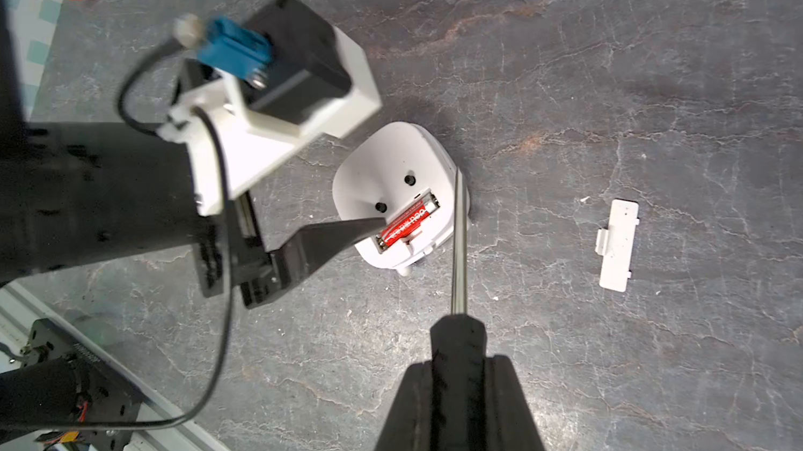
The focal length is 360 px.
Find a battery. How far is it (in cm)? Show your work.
Pixel: (404, 226)
Opposite edges: (380, 248), (434, 197)
Size in pixels = sqrt((434 - 380)^2 + (248 - 197)^2) = 74 px
Actual size ≈ 5.6 cm
Depth = focal length * actual size / size in pixels = 360 * 5.6 / 74 = 27.2 cm
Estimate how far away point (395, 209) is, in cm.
27.7
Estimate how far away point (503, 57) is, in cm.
28.9
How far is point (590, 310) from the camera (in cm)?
25.2
